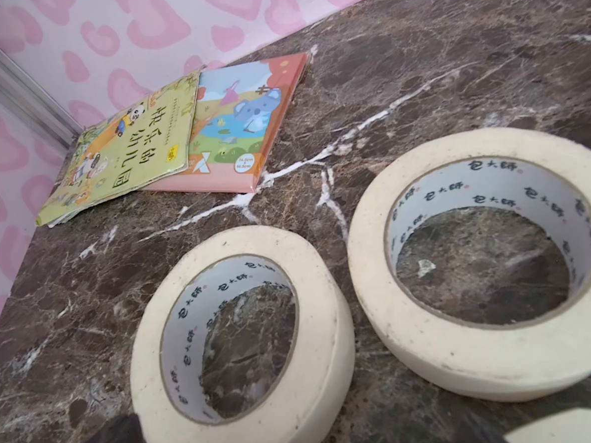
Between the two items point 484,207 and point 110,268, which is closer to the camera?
point 484,207

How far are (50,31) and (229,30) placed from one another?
0.651 ft

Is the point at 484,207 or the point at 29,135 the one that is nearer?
the point at 484,207

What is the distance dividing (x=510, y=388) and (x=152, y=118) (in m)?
0.365

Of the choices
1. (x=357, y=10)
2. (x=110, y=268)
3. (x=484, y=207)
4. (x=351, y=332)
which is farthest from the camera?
(x=357, y=10)

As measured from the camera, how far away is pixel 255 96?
30.6cm

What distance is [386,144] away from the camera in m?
0.239

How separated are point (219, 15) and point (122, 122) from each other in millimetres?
156

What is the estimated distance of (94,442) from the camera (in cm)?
7.6

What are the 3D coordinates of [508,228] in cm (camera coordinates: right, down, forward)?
(11.3, 0.4, 17.7)

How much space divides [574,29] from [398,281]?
0.219 m

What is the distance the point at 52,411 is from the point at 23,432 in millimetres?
25

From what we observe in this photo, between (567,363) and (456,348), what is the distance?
3.4cm

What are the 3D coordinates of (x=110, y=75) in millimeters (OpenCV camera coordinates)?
(-229, -168, 426)

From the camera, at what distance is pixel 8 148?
39.7 centimetres

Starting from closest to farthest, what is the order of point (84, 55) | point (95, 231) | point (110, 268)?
point (110, 268), point (95, 231), point (84, 55)

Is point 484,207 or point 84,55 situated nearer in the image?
point 484,207

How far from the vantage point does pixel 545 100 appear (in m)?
0.210

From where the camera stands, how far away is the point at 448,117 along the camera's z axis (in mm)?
230

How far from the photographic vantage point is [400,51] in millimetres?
286

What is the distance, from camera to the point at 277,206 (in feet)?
0.803

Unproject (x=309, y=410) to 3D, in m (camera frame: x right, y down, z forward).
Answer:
(0.006, 0.071, 0.131)

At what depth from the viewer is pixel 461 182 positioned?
17.7cm
